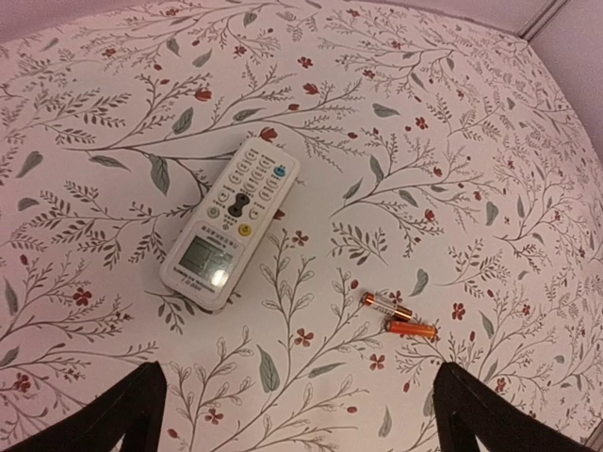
Question: Where is the white remote control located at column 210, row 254 left-right relative to the gripper fingers, and how far?
1) 5.9 centimeters right
2) 5.9 centimeters left
Answer: 2

Question: From the fingertips, how far forward (along the gripper axis) is the white remote control?
1) 3.9 centimeters
2) 6.7 centimeters
3) 11.6 centimeters
Answer: 3

